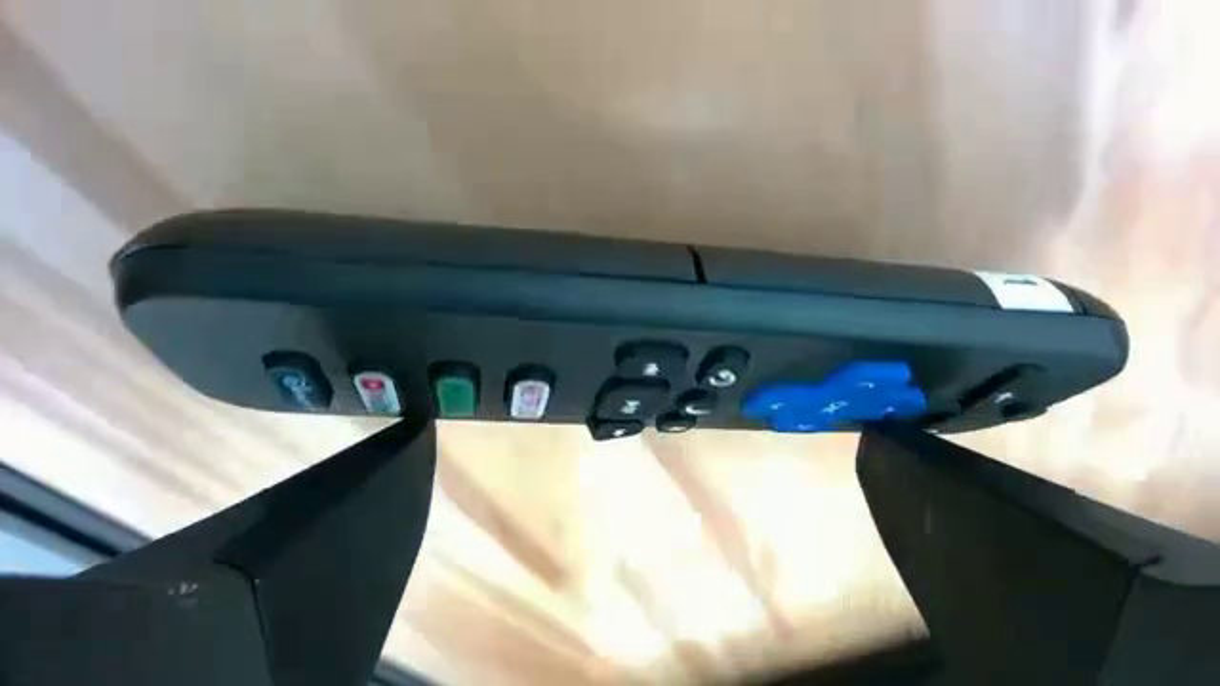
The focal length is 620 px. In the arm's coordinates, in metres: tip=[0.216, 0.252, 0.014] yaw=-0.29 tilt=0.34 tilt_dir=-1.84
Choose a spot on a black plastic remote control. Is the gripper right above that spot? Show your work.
Black plastic remote control: pixel (610, 326)
Going straight down, the gripper lands at: (663, 404)
Gap right in the picture ≈ -0.010 m
Gap up in the picture ≈ 0.042 m
Picture right, in the arm's axes = (cos(yaw), sin(yaw)) = (cos(-0.29), sin(-0.29)) = (0.958, -0.286)
Picture up, in the arm's axes = (-sin(yaw), cos(yaw)) = (0.286, 0.958)
Move = gap right * picture right + gap up * picture up = -0.010 * (0.958, -0.286) + 0.042 * (0.286, 0.958) = (0.002, 0.043) m
New position = tip + move = (0.216, 0.252) + (0.002, 0.043) = (0.218, 0.295) m
Length of the move = sqrt(0.002^2 + 0.043^2) = 0.043 m
Lined up (within 0.02 m)? 0.043 >= 0.02, so no
